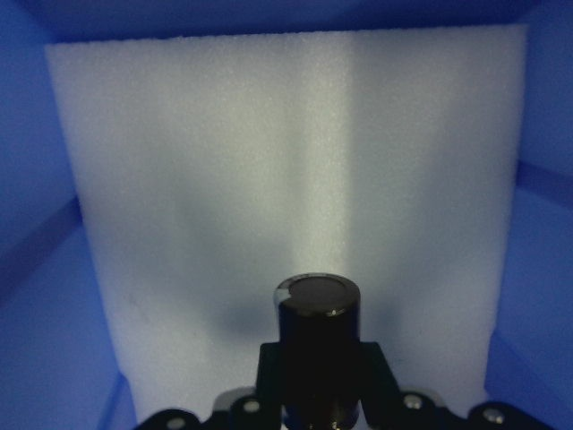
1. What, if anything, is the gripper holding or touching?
A black, glossy cylindrical object
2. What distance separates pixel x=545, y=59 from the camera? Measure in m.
The z-distance from the camera to pixel x=545, y=59 is 0.171 m.
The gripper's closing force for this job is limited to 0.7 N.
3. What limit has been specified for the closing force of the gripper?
0.7 N
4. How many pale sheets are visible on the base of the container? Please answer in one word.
One
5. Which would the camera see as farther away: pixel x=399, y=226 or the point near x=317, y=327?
Of pixel x=399, y=226 and the point near x=317, y=327, the more remote from the camera is pixel x=399, y=226.
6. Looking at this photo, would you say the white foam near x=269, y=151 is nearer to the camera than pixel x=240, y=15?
no
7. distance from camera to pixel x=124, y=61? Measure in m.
The camera is separated from pixel x=124, y=61 by 0.162 m.
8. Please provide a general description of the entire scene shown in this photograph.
The view looks down into a blue container whose base is covered by a white, foam-like sheet. At the lower edge, a dark gripper is positioned around a black, glossy cylindrical object with a flat, rimmed top. Soft shadows and a brighter vertical band of light fall across the sheet.
